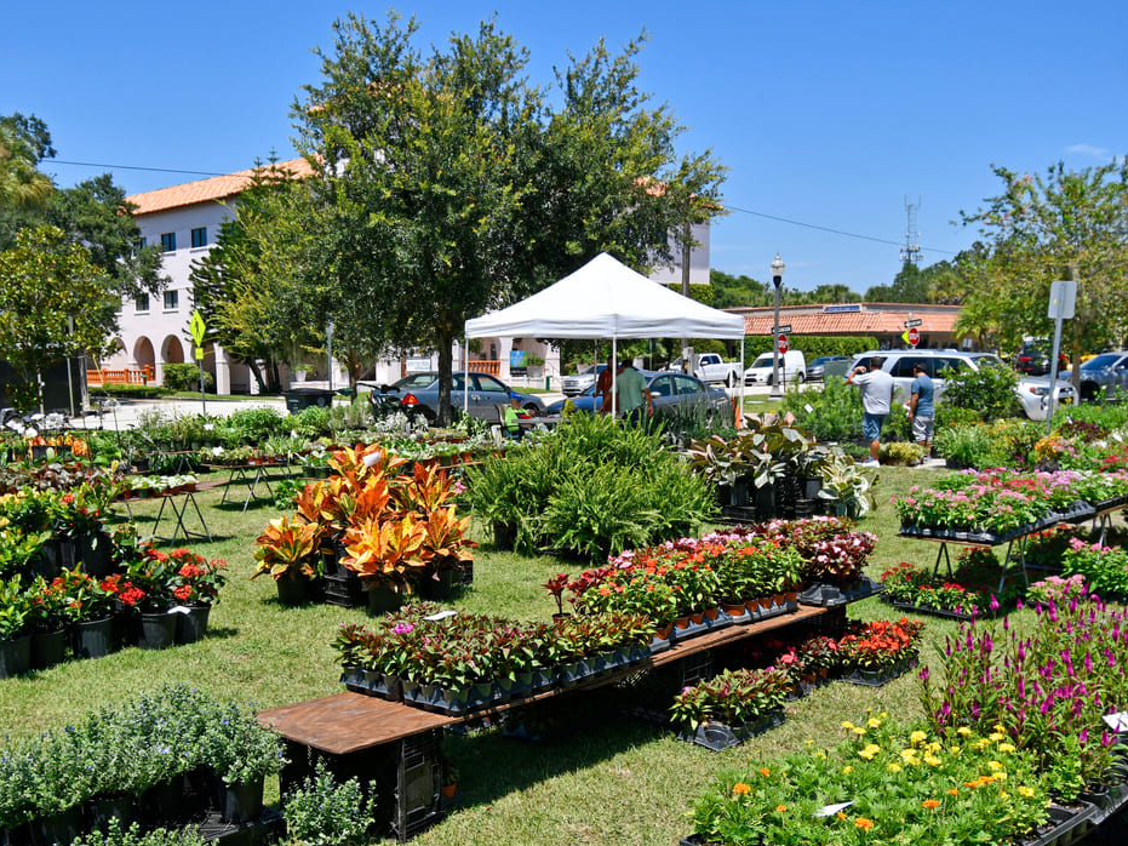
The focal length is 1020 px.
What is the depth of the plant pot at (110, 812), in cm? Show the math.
Opposite edges: (86, 808), (136, 808)
Actual size ≈ 17.9 cm
Size in pixels = 136 − 86 = 50 px
Distance from the camera = focal length × actual size ÷ size in pixels = 1020 × 17.9 ÷ 50 = 365.2 cm
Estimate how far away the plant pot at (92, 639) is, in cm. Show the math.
Opposite edges: (92, 620), (92, 658)
Actual size ≈ 24.4 cm
Size in pixels = 658 − 620 = 38 px
Distance from the camera = focal length × actual size ÷ size in pixels = 1020 × 24.4 ÷ 38 = 654.9 cm
